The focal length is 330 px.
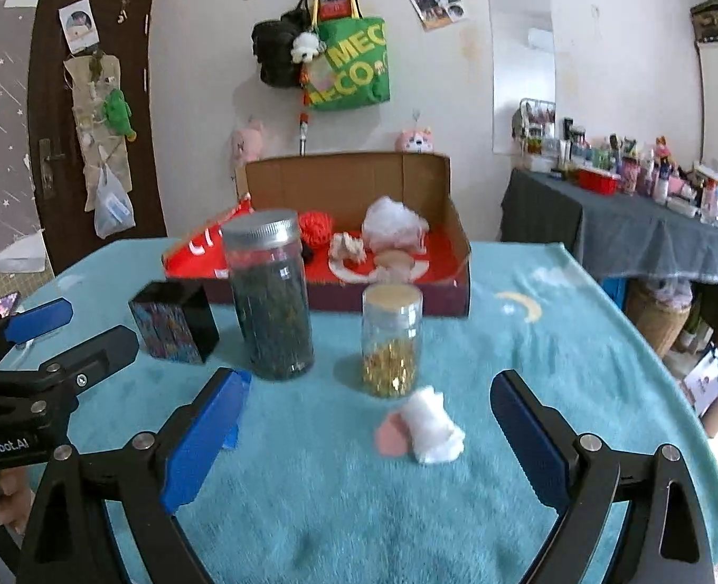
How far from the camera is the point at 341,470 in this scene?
0.18 metres

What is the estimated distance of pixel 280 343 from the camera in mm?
239

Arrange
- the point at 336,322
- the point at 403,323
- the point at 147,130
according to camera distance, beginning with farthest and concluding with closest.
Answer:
1. the point at 147,130
2. the point at 336,322
3. the point at 403,323

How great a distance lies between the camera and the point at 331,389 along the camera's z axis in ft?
0.81

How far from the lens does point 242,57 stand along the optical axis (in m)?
1.17

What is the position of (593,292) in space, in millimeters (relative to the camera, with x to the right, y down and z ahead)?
(302, 2, 342)

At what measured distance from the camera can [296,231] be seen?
218 millimetres

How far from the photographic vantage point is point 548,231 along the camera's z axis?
0.86 m

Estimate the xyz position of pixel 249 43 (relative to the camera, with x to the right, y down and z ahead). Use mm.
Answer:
(-521, -1156, 1132)

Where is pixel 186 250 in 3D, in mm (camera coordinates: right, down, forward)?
(-233, -55, 393)

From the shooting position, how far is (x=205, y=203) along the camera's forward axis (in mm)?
1568

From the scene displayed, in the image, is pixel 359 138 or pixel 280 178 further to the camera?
pixel 359 138

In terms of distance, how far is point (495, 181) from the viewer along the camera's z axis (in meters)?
1.28

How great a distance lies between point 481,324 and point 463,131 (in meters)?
1.18

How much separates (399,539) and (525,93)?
1506 mm

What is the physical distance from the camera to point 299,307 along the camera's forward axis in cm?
24.0

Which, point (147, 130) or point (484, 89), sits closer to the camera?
point (484, 89)

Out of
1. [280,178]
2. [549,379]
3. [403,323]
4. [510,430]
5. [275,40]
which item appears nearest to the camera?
[510,430]

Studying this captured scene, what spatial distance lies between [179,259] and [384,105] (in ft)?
3.82

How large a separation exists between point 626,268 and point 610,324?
24.66 inches

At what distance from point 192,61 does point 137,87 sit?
349 mm

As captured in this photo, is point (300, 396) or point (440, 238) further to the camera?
point (440, 238)
